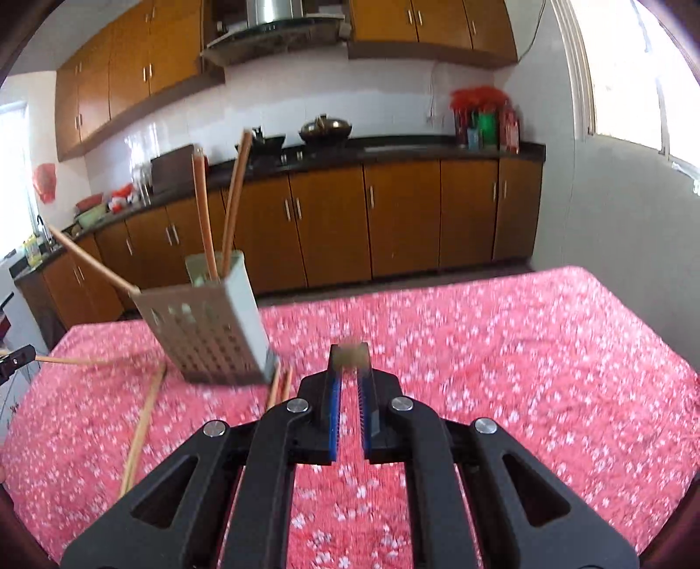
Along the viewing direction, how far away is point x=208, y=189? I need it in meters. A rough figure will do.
1.3 m.
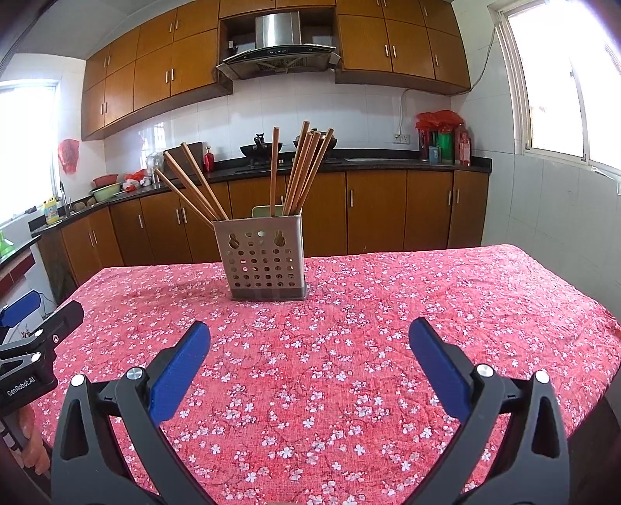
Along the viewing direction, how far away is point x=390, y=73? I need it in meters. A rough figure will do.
1.3 m.
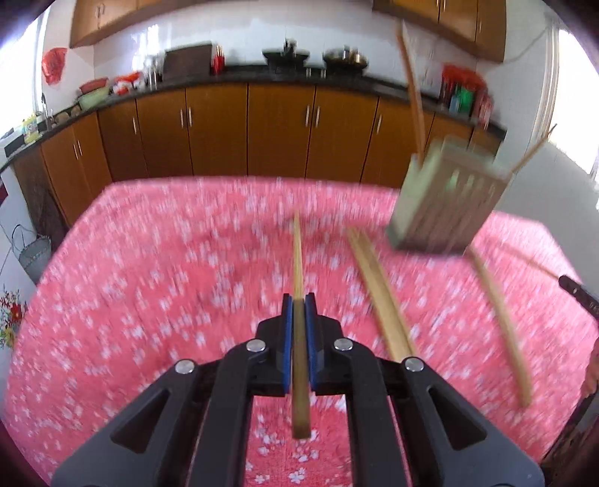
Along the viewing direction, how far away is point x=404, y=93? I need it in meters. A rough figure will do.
1.5 m.
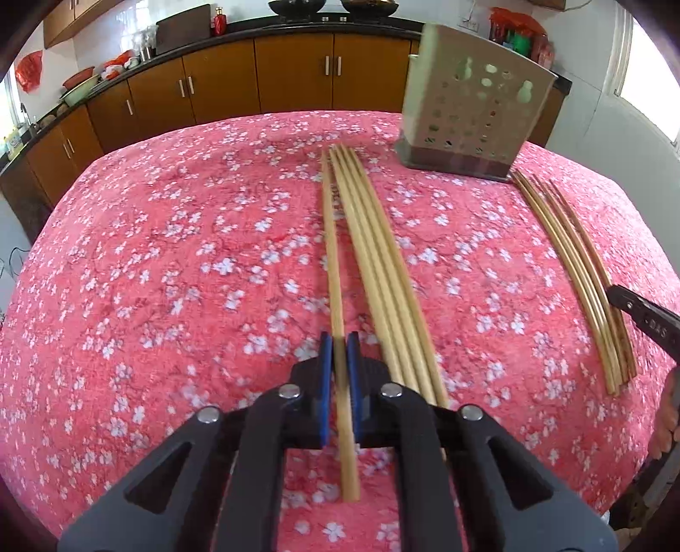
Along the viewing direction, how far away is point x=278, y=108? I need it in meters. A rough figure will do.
1.2 m.
